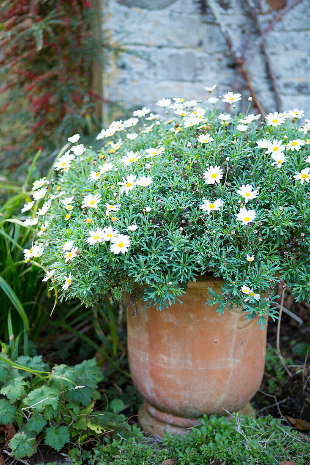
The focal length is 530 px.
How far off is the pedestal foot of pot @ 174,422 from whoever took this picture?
About 43.3 inches
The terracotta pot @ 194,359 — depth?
About 41.0 inches
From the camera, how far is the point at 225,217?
About 37.9 inches
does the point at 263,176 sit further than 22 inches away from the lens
Yep
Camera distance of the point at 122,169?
About 39.5 inches
